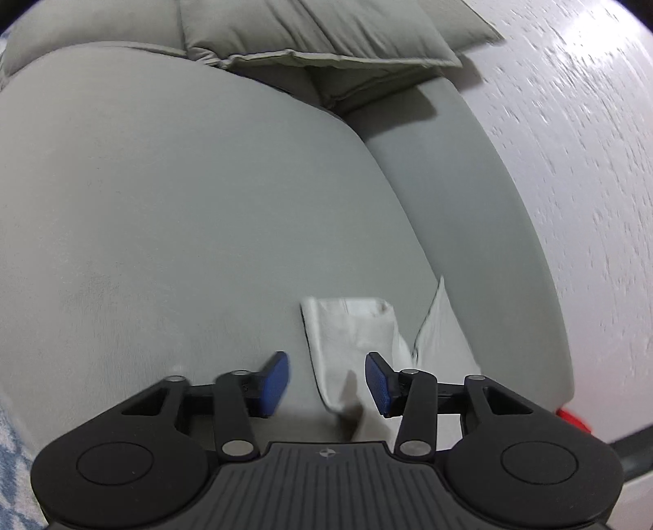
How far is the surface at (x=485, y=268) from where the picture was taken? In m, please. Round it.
about 0.55 metres

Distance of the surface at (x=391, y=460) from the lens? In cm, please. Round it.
about 6 centimetres

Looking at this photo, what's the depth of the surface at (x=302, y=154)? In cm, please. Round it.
about 29 centimetres

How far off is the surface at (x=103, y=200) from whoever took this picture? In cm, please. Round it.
about 11 centimetres

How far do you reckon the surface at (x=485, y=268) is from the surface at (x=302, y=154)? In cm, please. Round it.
about 44 centimetres

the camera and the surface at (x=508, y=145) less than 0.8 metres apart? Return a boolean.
true

